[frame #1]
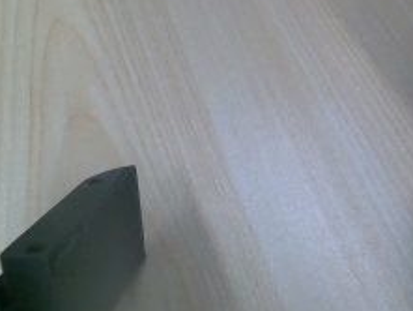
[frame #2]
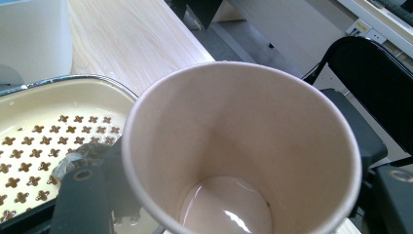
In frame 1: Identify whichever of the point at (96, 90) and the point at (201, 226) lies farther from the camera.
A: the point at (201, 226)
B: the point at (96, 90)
B
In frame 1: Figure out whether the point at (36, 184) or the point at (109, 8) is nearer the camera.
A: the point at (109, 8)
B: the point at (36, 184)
B
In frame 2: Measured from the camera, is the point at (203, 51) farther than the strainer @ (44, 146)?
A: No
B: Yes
B
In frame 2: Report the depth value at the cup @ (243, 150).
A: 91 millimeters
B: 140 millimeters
B
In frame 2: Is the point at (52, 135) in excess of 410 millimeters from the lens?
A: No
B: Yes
A
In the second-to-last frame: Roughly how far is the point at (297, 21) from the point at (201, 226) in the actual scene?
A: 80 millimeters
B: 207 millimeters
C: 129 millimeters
A
